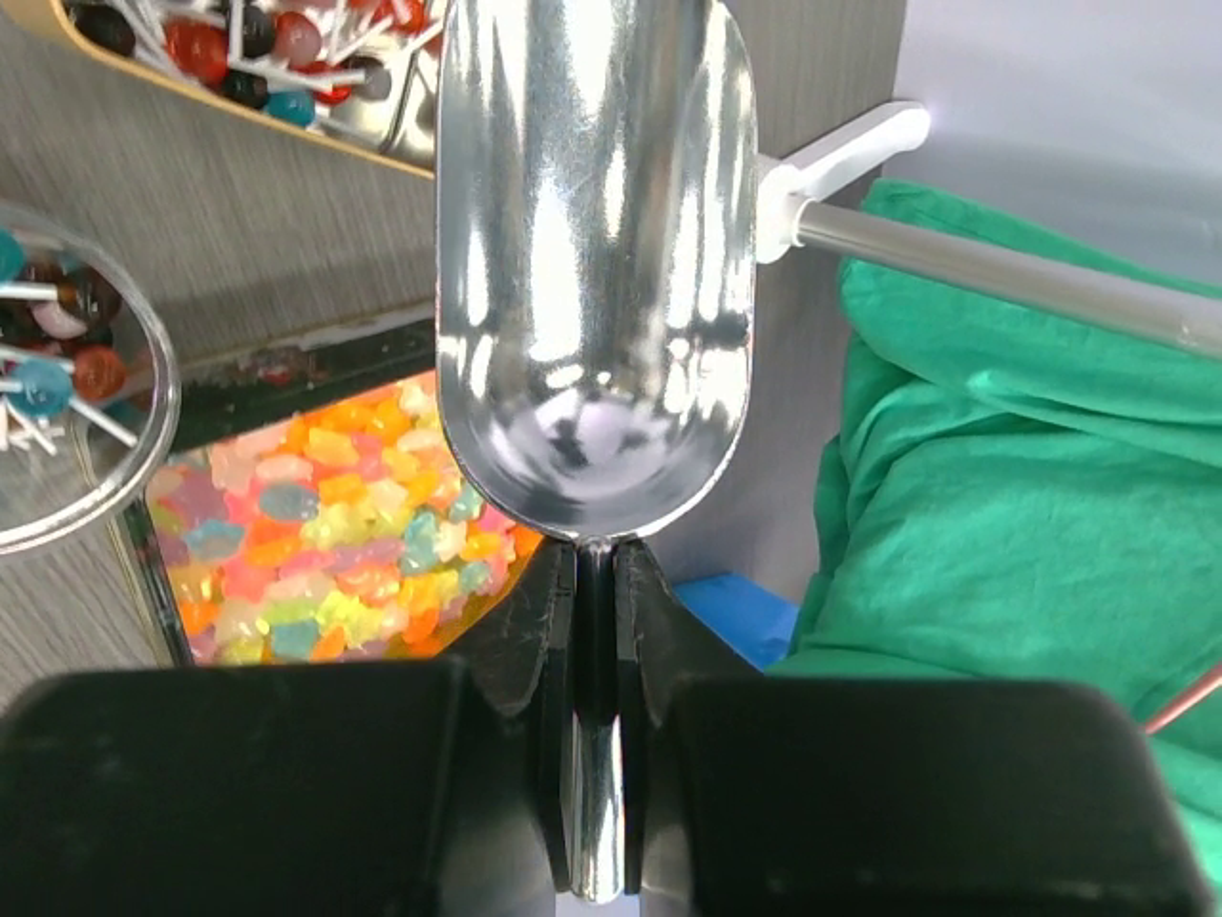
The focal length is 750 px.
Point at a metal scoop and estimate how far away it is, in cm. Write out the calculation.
Pixel: (596, 123)
Opposite edges: (455, 450), (730, 450)
Apparent size = 730 - 455 = 275 px
Physical size ~ 4.9 cm
Distance = focal length * physical size / apparent size = 750 * 4.9 / 275 = 13.4 cm
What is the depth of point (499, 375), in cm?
13.0
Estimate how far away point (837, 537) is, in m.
0.442
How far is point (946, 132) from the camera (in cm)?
51.8
